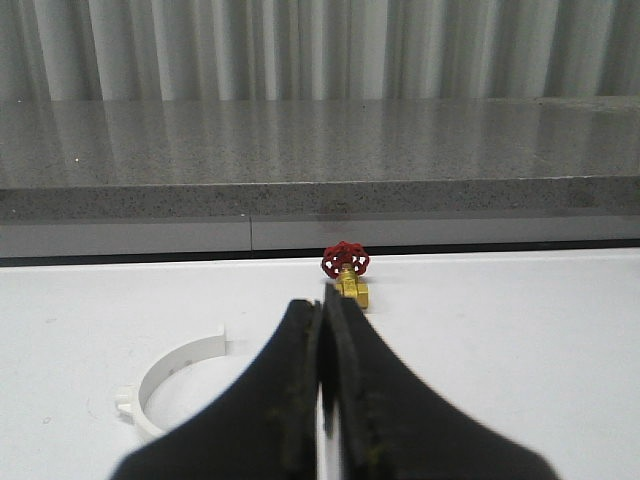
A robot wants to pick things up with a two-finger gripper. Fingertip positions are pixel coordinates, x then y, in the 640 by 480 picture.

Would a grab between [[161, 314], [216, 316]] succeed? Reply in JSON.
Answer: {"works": false, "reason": "misses"}

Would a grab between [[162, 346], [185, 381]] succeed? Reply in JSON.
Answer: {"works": true}

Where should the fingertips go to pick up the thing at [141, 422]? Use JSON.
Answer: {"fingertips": [[121, 383], [172, 388]]}

